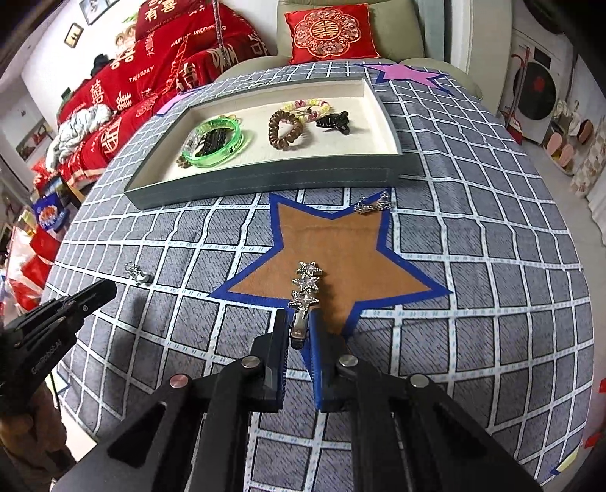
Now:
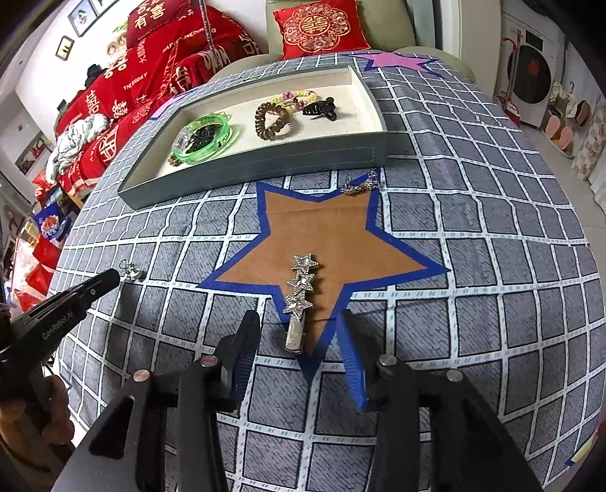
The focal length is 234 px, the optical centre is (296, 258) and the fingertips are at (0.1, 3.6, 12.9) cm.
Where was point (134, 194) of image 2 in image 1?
[141, 194]
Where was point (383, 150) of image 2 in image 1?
[396, 171]
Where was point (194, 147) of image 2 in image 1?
[205, 150]
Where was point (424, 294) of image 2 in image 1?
[428, 314]
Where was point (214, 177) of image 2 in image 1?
[225, 185]
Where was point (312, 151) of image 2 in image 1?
[327, 168]
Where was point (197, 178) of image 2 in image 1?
[208, 185]
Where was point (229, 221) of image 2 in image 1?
[242, 232]
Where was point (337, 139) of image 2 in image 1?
[352, 158]
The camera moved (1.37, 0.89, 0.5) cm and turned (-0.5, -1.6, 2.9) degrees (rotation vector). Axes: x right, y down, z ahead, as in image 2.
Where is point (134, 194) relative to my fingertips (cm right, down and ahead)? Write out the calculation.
Match in image 1: (141, 194)
Lens distortion: too large to triangulate
Depth: about 20.9 cm
Right of the camera: about -18.3 cm
Down from the camera: about -7.2 cm
From the fingertips = (right, down, depth) - fingertips = (-18.3, -7.2, 20.9) - (0.1, 3.6, 12.9) = (-18.4, -10.8, 8.0) cm
Between the fingers? no
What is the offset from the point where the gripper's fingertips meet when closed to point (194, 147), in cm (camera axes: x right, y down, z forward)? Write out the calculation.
Match in image 1: (205, 150)
Lens distortion: too large to triangulate
Depth: about 24.1 cm
Right of the camera: about -12.4 cm
Down from the camera: about -13.5 cm
From the fingertips = (right, down, depth) - fingertips = (-12.4, -13.5, 24.1) - (0.1, 3.6, 12.9) = (-12.5, -17.1, 11.2) cm
Between the fingers? no
